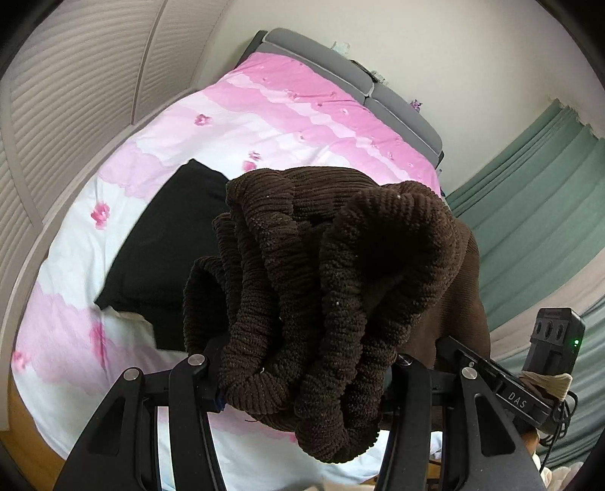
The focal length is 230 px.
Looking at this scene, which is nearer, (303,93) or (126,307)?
(126,307)

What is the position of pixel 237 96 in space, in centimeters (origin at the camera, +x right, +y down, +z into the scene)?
(-24.1, -63.5, 74.3)

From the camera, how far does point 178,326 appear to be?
0.852 feet

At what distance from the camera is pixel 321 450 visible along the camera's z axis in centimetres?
6.6

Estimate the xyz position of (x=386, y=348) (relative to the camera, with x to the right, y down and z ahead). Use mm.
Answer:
(30, 31, 71)

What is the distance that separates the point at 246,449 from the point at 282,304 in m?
0.385

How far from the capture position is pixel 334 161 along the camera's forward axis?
2.633 feet

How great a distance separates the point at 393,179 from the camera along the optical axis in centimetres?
104.7

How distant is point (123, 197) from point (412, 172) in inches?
58.08

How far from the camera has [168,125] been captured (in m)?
0.499

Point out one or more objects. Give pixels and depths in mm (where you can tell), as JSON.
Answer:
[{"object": "green curtain", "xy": [537, 208]}, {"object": "folded black garment", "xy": [166, 246], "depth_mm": 292}]

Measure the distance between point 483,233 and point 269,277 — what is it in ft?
7.875

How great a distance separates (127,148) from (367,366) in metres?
0.608

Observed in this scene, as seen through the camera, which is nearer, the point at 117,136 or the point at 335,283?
the point at 335,283

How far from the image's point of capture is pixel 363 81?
1359 mm

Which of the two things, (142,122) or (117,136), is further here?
(142,122)

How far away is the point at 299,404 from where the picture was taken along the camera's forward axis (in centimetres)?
6.9

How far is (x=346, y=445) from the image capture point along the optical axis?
71 millimetres
